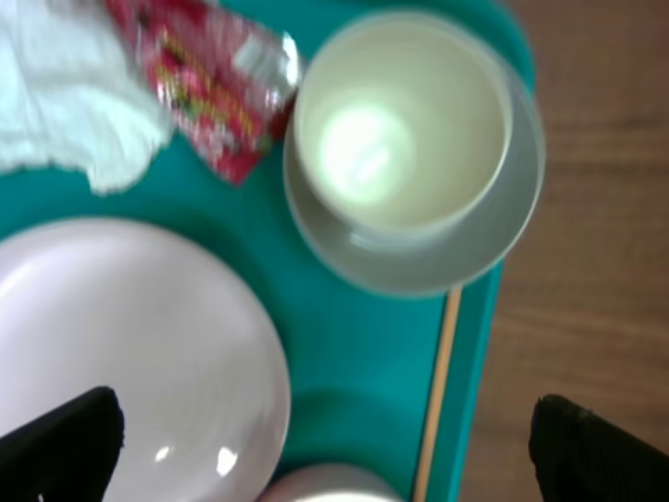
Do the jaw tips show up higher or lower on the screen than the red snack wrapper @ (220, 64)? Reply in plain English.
In the 2D image, the jaw tips appear lower than the red snack wrapper @ (220, 64).

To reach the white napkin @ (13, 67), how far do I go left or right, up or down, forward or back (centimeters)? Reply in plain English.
To get to the white napkin @ (13, 67): 15.1 centimeters to the left, 5.7 centimeters up and 16.0 centimeters forward.

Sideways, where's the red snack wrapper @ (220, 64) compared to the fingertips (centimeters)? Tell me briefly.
That's 5.0 centimeters to the left.

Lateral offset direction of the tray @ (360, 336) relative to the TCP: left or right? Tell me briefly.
Going by the photo, right.

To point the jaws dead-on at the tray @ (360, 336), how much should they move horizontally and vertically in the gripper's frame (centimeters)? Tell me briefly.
It's 1.8 centimeters to the right and 8.5 centimeters down.

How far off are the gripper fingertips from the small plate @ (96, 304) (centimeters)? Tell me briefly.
Something like 18.7 centimeters.

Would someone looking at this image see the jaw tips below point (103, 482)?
No.

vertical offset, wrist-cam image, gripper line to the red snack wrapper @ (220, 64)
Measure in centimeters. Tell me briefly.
Looks like 5.8 centimeters up.

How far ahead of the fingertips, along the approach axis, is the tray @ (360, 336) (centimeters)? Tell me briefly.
Approximately 14.1 centimeters.

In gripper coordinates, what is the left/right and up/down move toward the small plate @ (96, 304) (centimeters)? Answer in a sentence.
Move the gripper 12.2 centimeters to the left and 5.7 centimeters down.

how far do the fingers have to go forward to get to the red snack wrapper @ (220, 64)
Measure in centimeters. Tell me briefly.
Roughly 15.4 centimeters.

